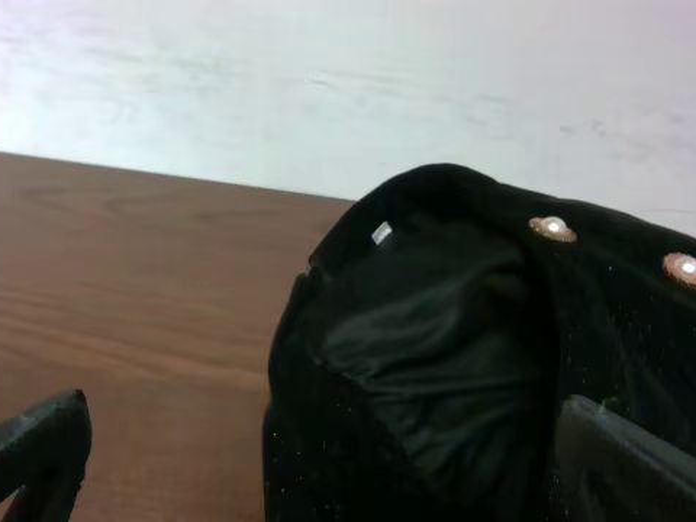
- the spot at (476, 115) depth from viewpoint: 0.564 m
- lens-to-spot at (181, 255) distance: 0.442 m
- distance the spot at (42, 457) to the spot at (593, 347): 0.195 m
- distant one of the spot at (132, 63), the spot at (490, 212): The spot at (132, 63)
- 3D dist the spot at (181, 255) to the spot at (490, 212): 0.294 m
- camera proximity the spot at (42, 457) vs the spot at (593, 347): The spot at (42, 457)
